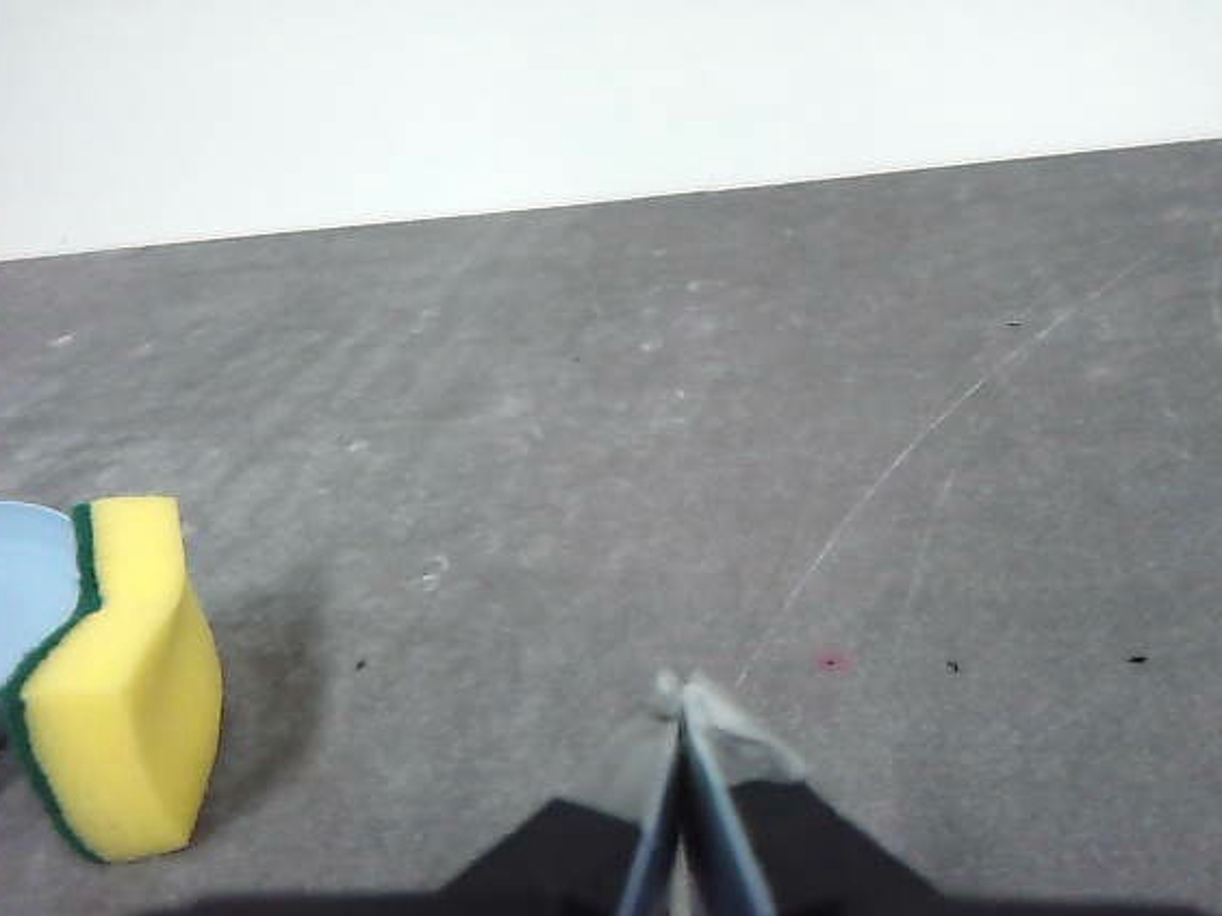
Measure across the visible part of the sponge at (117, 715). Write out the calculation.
Physical span ≈ 9.0 cm
Endpoints: (78, 559), (152, 854)
Span in pixels = √((152 - 78)² + (854 - 559)²) = 304 px
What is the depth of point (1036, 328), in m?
0.48
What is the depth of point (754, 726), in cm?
28.7
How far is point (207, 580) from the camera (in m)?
0.39
